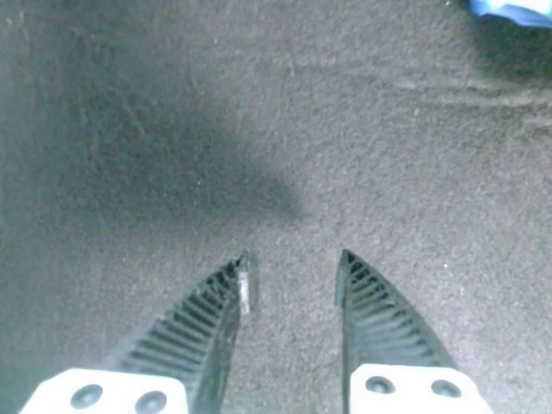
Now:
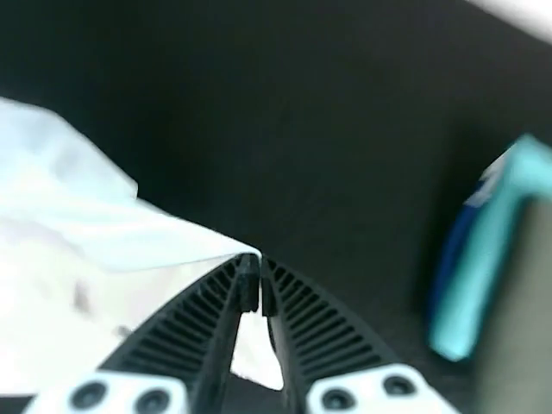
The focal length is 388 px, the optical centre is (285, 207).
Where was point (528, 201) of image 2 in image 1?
out of view
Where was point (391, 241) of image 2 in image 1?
out of view
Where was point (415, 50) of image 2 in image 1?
out of view
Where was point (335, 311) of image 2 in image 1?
on the gripper
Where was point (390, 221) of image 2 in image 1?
out of view
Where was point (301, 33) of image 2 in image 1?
out of view
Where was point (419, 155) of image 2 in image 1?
out of view
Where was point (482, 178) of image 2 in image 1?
out of view
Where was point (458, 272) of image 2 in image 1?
out of view
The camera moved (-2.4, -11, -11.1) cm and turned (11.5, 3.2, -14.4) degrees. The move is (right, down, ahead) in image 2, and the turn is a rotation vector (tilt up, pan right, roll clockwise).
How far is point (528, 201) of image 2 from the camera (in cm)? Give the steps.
Match in image 1: out of view, so can't triangulate
Depth ≈ 22.9 cm
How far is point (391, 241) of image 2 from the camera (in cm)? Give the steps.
Match in image 1: out of view, so can't triangulate
Depth ≈ 28.1 cm
